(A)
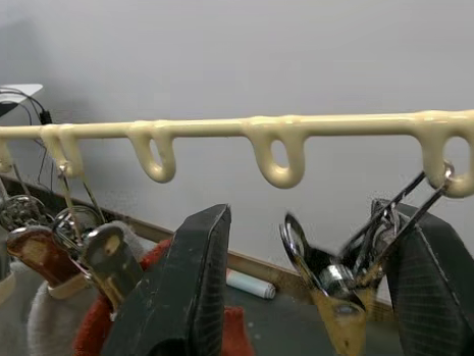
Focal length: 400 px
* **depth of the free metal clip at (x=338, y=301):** 0.095 metres.
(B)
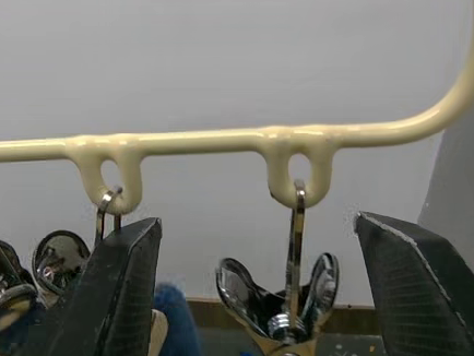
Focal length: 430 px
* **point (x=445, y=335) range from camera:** 0.068 metres.
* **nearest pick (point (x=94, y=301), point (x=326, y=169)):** Point (x=94, y=301).
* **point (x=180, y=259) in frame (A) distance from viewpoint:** 0.076 metres.
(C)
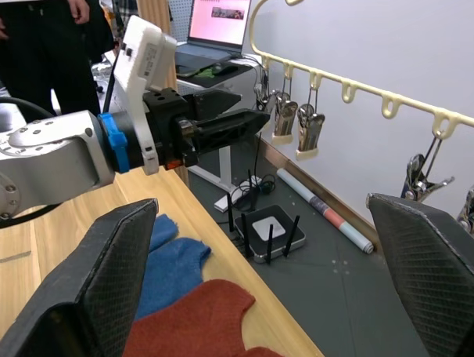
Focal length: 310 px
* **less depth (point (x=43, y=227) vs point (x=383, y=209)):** Point (x=383, y=209).
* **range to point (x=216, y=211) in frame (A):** 0.097 metres.
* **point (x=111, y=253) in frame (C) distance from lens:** 0.068 metres.
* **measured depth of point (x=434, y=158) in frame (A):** 0.088 metres.
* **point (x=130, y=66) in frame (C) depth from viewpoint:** 0.196 metres.
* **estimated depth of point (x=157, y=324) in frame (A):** 0.063 metres.
